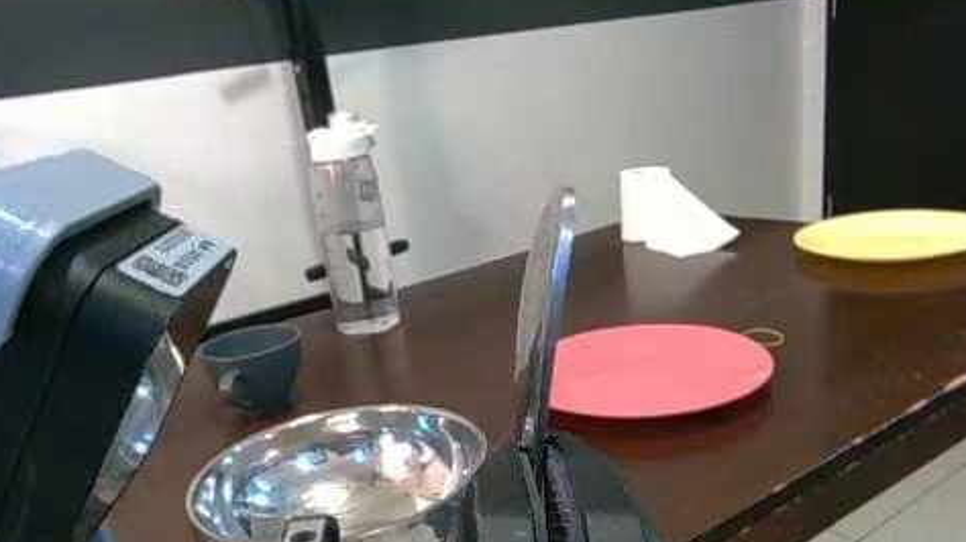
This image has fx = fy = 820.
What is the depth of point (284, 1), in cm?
97.9
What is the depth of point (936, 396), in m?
0.584
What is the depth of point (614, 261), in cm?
98.9
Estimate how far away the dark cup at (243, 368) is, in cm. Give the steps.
Physical span: about 7.9 cm
Endpoints: (206, 368), (300, 368)
Span in pixels = 300 - 206 = 94 px
Depth = focal length * physical span / span in pixels = 820 * 7.9 / 94 = 68.9 cm
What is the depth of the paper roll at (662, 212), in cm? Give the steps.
Physical span: about 11.7 cm
Endpoints: (620, 212), (716, 212)
Span in pixels = 716 - 620 = 96 px
Depth = focal length * physical span / span in pixels = 820 * 11.7 / 96 = 99.9 cm
